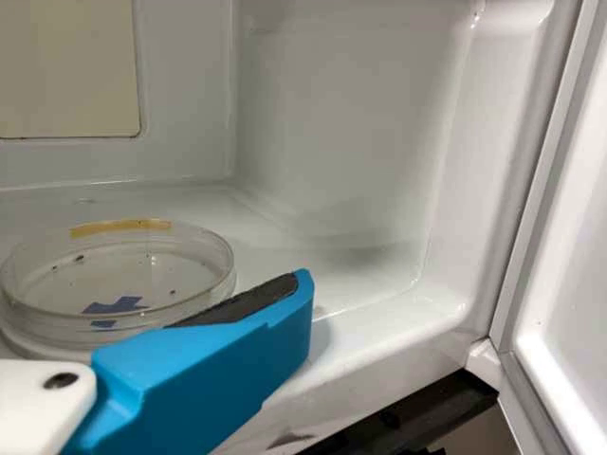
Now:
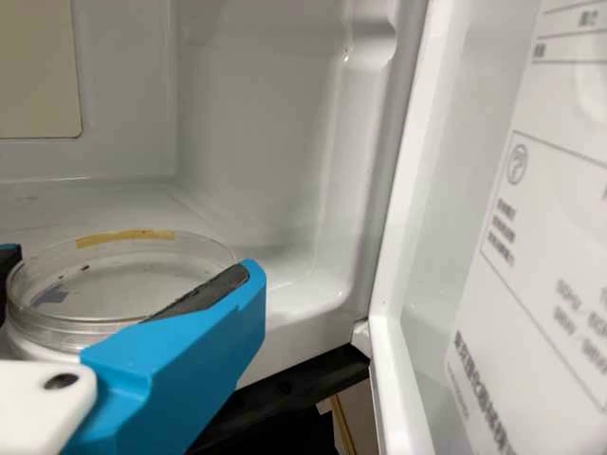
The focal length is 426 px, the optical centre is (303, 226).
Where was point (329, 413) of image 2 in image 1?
[441, 450]
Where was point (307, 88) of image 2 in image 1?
[415, 64]
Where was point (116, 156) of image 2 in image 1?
[174, 156]
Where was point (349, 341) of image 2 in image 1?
[463, 366]
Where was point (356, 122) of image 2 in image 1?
[489, 98]
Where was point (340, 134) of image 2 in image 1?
[464, 114]
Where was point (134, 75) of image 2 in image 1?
[196, 67]
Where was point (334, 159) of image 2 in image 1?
[453, 146]
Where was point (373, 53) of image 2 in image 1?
[517, 12]
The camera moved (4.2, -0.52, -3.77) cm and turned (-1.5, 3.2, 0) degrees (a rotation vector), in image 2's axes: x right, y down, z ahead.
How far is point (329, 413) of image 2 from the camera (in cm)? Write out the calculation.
In image 1: (441, 450)
Lens distortion: small
Without the rotation = (441, 450) rotated by (1.5, -3.2, 0) degrees = (414, 432)
Shift in x = 414 - 329 = 85 px
Pixels from centre = 414 - 303 = 111 px
Depth = (focal length * move right - pixels from centre * move ahead) / shift = (426 * 4.2 - 111 * (-3.77)) / 85 = (1789.2 - (-418.47)) / 85 = 2207.67 / 85 = 26.0 cm
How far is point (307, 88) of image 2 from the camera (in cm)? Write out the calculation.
In image 1: (415, 64)
Lens distortion: small
Without the rotation = (415, 64) rotated by (1.5, -3.2, 0) degrees = (391, 53)
Shift in x = 391 - 307 = 84 px
Pixels from centre = 391 - 303 = 88 px
Depth = (focal length * move right - pixels from centre * move ahead) / shift = (426 * 4.2 - 88 * (-3.77)) / 84 = (1789.2 - (-331.76)) / 84 = 2120.96 / 84 = 25.2 cm
